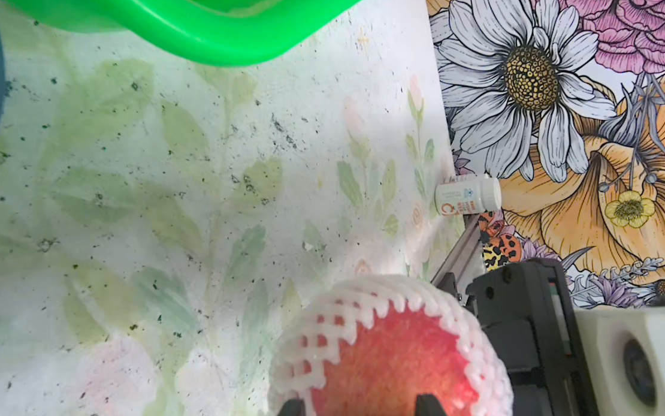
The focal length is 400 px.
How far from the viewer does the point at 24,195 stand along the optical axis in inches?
6.50

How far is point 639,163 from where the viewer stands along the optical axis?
0.583 meters

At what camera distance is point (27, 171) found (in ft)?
0.547

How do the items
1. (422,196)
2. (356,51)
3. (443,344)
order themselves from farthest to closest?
(422,196) > (356,51) > (443,344)

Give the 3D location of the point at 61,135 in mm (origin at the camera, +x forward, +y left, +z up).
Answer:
(177, 112, 29)

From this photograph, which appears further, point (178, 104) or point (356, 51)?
point (356, 51)

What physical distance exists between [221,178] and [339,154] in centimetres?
13.5

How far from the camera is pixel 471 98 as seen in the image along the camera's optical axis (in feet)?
2.248

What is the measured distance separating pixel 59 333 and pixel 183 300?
0.056 m

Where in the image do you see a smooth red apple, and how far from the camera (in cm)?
(381, 374), 10.5 cm

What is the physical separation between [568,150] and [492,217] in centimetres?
17.0

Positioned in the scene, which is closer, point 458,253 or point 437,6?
point 458,253

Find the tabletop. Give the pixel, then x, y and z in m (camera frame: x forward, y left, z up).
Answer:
(114, 219), at (0.193, 0.098, -0.004)

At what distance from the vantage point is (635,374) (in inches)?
4.47

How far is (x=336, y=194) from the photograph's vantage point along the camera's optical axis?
0.348 metres

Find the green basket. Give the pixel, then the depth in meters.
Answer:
[238,39], 0.130 meters

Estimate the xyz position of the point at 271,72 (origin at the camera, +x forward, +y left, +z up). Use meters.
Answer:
(0.291, 0.042, 0.091)

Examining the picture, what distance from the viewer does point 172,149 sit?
22.0cm

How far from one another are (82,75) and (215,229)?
95 millimetres

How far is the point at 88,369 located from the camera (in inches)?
7.03
